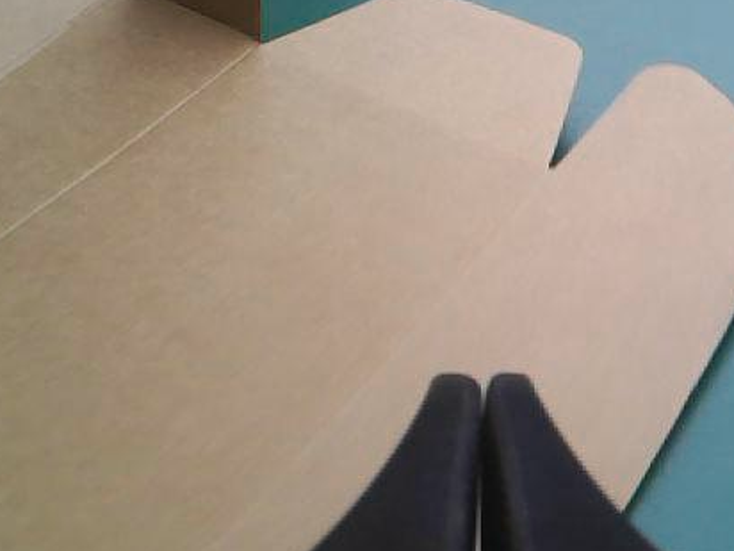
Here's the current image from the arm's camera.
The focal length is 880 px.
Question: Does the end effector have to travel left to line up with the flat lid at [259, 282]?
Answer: Yes

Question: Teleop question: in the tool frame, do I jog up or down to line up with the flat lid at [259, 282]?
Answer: Down.

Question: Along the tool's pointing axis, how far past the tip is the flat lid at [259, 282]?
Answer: Approx. 0.222 meters.

